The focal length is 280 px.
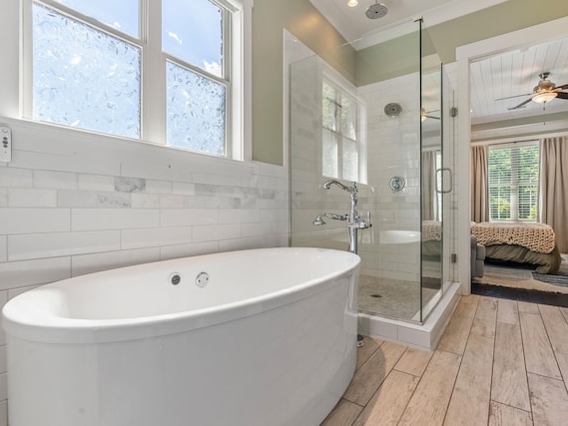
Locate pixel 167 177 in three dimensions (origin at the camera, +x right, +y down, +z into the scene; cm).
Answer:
(-65, -20, 161)

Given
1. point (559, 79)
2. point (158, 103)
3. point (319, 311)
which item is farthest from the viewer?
point (559, 79)

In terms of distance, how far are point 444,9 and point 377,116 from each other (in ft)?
4.32

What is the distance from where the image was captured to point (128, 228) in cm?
145

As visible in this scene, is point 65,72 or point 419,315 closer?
point 65,72

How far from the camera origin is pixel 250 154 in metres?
2.11

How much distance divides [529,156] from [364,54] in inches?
199

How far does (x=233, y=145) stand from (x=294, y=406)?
1.66m

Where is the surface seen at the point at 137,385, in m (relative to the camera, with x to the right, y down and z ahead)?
(-0.32, 0.38, 0.64)

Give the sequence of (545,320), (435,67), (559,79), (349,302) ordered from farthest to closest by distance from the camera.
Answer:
(559,79)
(435,67)
(545,320)
(349,302)

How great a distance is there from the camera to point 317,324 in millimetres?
1044

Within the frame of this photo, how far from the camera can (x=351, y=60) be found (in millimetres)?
3070

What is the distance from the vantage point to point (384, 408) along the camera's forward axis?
3.88 feet

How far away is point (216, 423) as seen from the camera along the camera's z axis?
743mm

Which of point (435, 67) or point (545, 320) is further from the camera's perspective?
point (435, 67)

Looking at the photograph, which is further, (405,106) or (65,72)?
(405,106)

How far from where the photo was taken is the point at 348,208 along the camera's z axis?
103 inches

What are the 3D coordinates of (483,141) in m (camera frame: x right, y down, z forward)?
(4.37, -1.57, 6.06)

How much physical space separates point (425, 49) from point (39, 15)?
2502 millimetres

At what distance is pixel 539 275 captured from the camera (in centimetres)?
351

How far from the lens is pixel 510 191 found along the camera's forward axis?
19.3 ft

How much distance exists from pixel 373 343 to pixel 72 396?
1.57 meters

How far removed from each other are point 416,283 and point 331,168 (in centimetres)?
126
